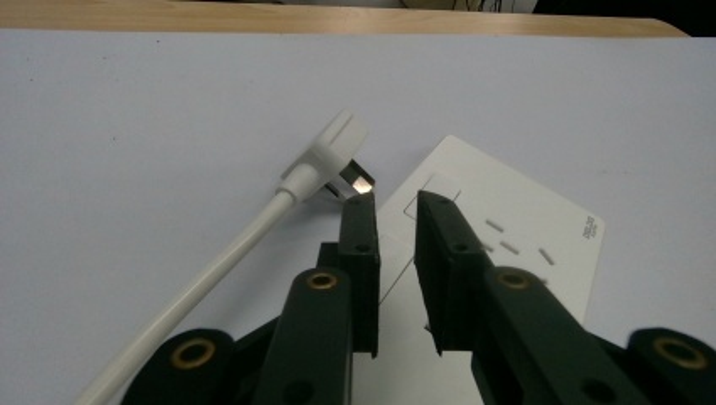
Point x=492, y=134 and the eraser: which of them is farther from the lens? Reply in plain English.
The camera can't see the eraser from here.
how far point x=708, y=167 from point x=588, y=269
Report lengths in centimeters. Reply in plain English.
Approximately 20.1 centimetres.
